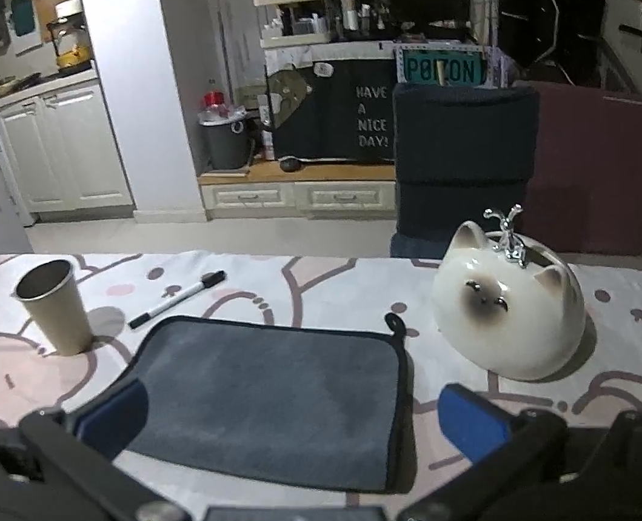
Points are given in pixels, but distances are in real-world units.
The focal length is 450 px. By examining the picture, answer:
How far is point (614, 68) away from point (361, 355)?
1906 mm

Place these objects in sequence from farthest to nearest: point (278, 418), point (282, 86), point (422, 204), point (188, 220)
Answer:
1. point (188, 220)
2. point (282, 86)
3. point (422, 204)
4. point (278, 418)

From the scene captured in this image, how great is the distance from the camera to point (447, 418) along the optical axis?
0.127 meters

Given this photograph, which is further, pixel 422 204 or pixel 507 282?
pixel 422 204

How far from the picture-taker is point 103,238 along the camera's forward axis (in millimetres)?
2361

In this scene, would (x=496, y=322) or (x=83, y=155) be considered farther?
(x=83, y=155)

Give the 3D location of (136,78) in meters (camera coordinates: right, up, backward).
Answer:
(-0.891, 0.908, -1.963)

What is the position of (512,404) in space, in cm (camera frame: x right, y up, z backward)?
(18.7, -13.7, -39.3)

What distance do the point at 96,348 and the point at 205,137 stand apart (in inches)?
74.24

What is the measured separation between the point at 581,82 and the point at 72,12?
2469 mm

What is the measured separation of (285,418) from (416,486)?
13.4cm

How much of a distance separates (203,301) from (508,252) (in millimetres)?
375

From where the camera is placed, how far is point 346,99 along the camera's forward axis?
1992mm

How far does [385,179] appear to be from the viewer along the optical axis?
2.085 metres

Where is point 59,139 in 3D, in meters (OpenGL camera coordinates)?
(-1.502, 0.726, -2.240)

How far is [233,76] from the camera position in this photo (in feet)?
7.779

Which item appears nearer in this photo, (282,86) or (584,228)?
(584,228)

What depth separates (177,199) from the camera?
2345 millimetres

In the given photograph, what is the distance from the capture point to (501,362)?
0.415 m

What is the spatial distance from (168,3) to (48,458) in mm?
2235

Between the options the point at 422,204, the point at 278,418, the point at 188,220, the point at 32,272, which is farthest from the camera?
the point at 188,220

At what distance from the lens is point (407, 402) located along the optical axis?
1.358ft

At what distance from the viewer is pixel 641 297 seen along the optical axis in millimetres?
492
